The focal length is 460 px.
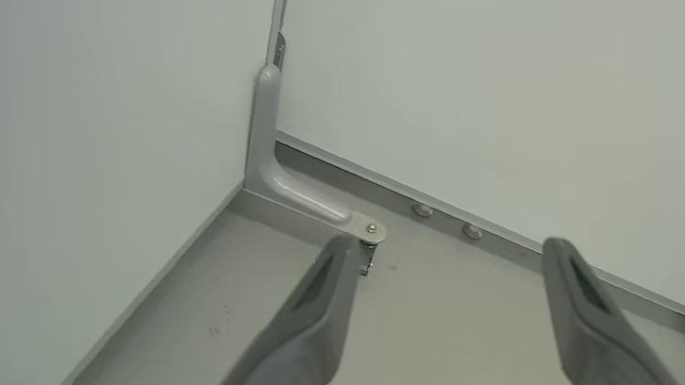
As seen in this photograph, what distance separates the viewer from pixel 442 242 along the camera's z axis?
75.4 cm

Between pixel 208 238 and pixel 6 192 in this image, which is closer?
pixel 6 192

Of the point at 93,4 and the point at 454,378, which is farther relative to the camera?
the point at 454,378

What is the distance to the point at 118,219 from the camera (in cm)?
39.6

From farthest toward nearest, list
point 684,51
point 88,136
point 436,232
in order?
point 436,232
point 684,51
point 88,136

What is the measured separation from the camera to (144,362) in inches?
20.23

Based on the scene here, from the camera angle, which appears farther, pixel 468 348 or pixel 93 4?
pixel 468 348

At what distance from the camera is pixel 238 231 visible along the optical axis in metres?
0.67

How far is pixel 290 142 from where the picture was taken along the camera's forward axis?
2.401 feet

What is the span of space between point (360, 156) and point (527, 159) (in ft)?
0.80

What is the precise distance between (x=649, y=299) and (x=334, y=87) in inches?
24.28

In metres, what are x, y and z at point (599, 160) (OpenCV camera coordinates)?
(0.349, -0.046, 0.589)

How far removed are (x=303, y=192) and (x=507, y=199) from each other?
0.979 feet

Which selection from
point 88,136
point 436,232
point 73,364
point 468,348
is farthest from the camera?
point 436,232

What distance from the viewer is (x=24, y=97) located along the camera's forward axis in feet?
0.88

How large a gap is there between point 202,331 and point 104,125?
11.60 inches

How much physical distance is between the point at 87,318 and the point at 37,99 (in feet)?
0.68

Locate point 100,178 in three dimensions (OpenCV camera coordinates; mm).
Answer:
(-163, -8, 355)

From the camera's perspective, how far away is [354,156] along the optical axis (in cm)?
71.1

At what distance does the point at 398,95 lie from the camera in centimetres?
63.0

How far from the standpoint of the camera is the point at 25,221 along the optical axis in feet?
0.99

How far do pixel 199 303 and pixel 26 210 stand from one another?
0.993 feet

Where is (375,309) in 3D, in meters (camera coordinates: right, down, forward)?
(0.045, 0.158, 0.624)
